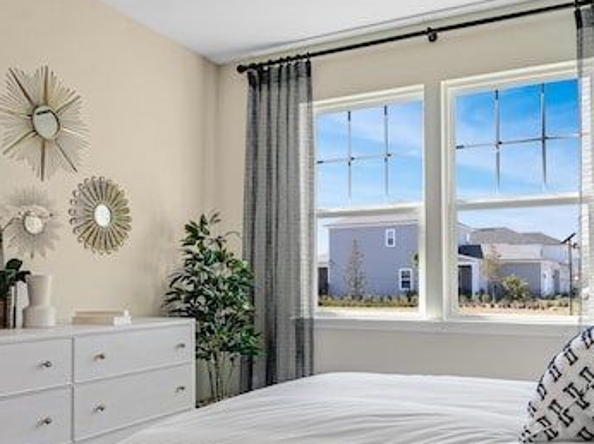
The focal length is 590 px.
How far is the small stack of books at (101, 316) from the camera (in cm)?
289.5
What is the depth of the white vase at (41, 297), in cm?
274.8
